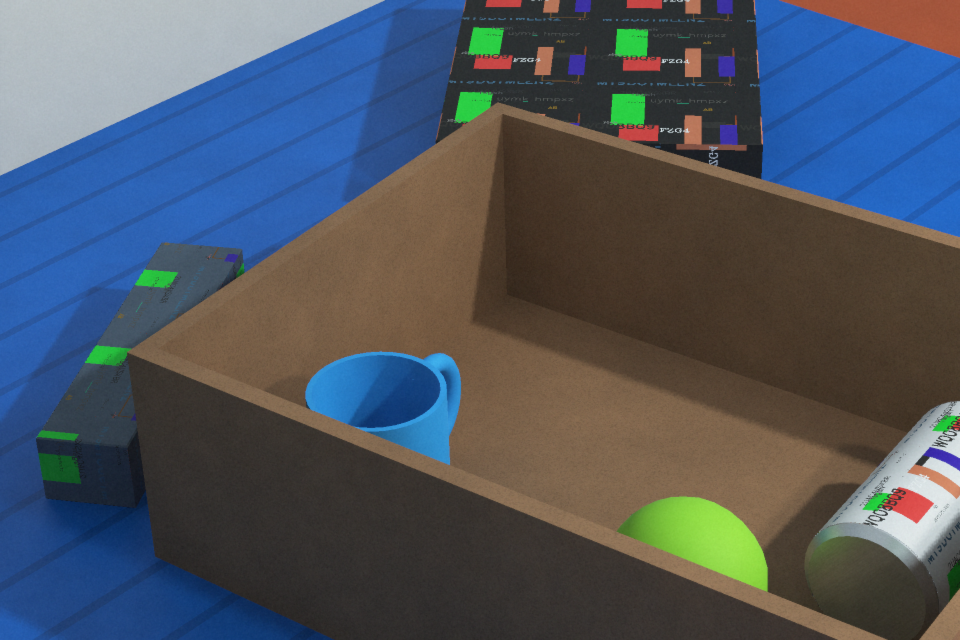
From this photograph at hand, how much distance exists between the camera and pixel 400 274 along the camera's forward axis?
1.15 m

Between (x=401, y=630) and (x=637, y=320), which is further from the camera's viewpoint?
(x=637, y=320)

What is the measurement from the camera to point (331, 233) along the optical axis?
1.09 m

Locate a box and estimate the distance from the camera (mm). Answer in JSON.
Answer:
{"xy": [100, 394], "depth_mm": 1113}

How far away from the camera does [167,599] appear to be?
40.69 inches

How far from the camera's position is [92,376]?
112.7 centimetres

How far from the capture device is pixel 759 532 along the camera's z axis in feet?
3.48

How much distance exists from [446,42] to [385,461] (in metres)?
0.68

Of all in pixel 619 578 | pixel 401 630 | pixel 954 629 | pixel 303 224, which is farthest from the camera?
pixel 303 224

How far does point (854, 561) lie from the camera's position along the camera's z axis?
0.96 m

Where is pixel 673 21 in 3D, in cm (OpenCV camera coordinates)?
(12.8, -19.8, 143.6)

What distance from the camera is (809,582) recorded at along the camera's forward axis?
986 millimetres

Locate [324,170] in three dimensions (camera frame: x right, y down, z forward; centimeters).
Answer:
(-10.0, -9.6, 139.2)

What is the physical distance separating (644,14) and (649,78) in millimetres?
97

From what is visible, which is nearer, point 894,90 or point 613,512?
point 613,512

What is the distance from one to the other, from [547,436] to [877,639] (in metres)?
0.34

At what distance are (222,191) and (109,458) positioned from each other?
33.0cm

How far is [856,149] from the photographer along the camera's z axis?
4.579 ft
